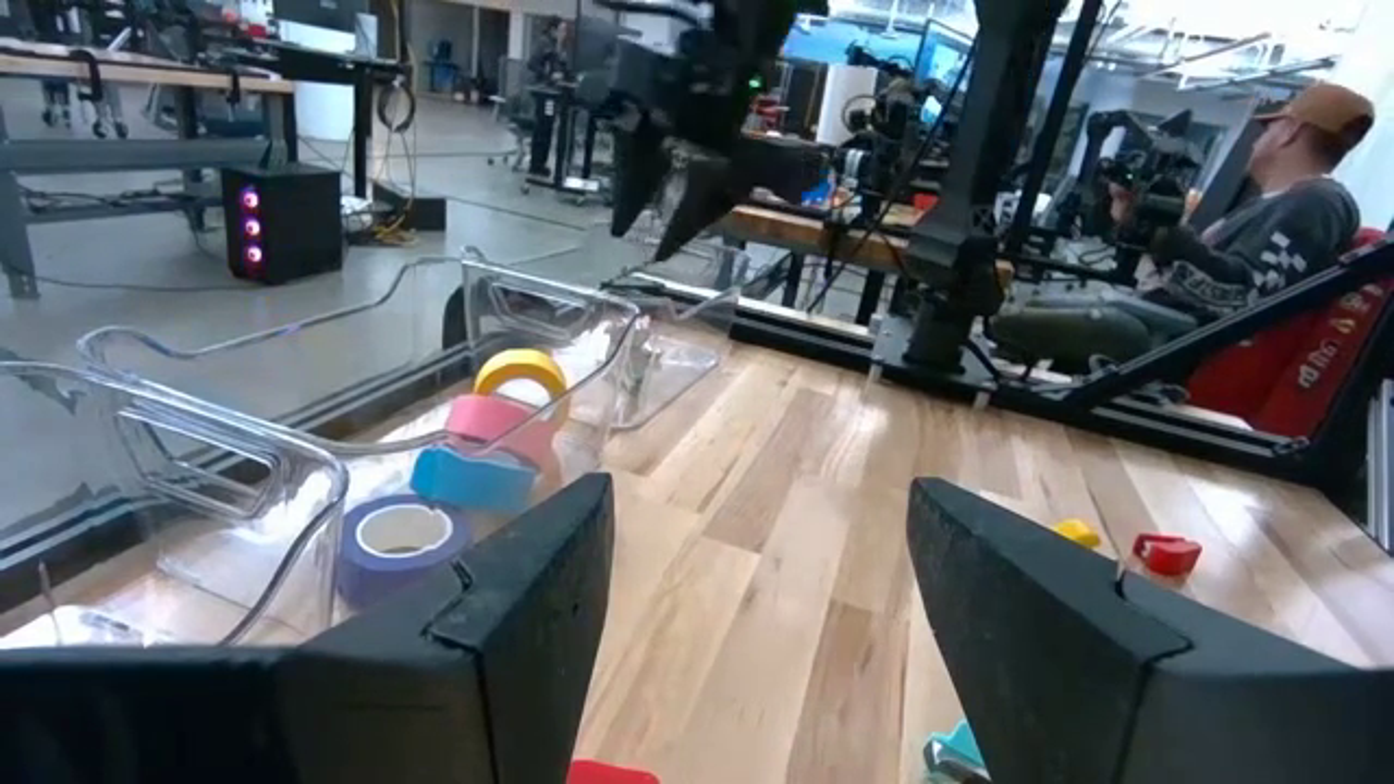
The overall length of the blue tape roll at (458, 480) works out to 0.062 metres.
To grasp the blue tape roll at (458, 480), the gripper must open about 0.027 metres.
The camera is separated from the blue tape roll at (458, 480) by 0.362 metres.
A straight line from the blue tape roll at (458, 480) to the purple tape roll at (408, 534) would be 0.039 metres long.
